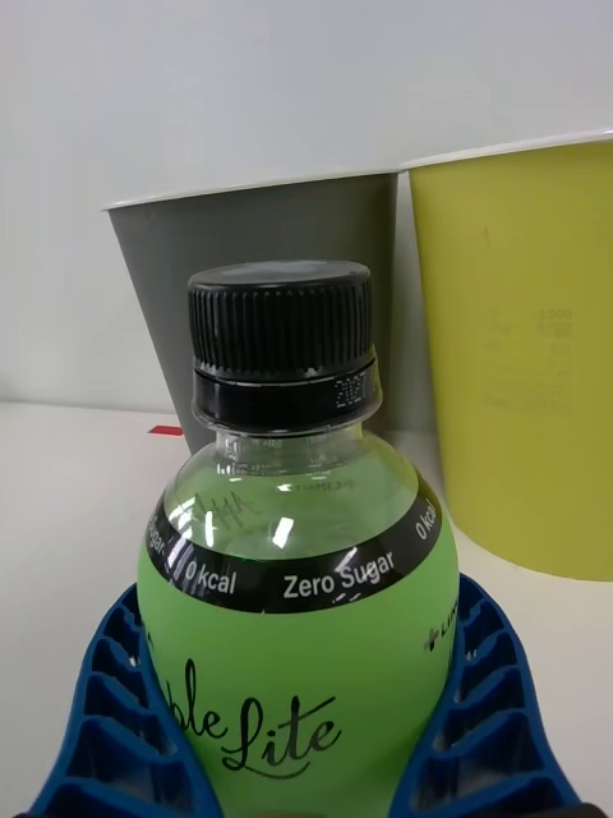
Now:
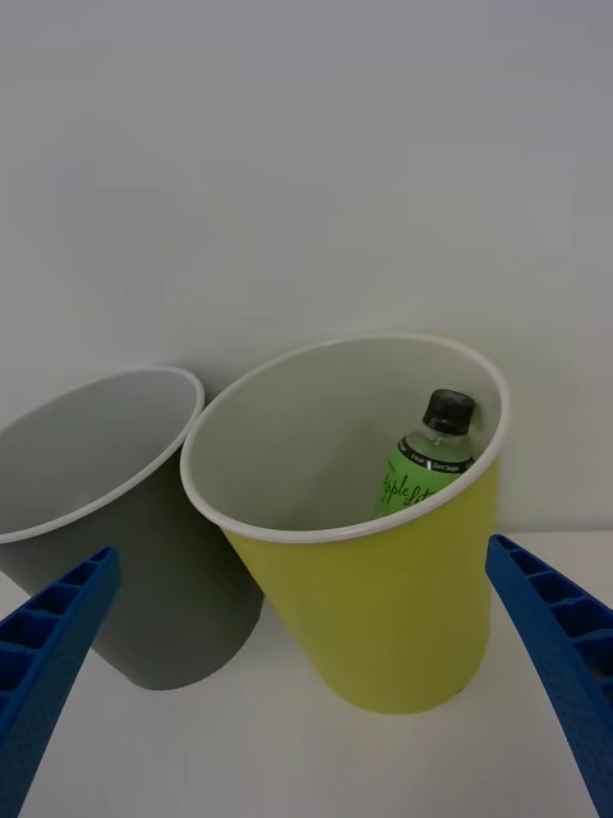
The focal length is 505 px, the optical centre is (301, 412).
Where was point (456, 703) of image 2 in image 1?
out of view
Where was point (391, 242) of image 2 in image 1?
out of view
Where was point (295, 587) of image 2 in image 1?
[549, 271]
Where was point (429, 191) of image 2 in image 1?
out of view
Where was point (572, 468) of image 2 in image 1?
out of view
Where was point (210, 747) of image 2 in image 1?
hidden
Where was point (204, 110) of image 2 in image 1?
out of view
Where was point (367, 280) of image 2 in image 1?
out of view
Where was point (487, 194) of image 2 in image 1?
out of view
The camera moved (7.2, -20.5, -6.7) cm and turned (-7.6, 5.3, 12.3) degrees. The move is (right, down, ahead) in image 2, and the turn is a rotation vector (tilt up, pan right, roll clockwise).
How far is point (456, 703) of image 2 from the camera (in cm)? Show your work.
Same point in image 1: out of view, so can't triangulate
Depth ≈ 37.2 cm
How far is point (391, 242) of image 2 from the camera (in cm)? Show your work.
Same point in image 1: out of view, so can't triangulate
Depth ≈ 35.3 cm
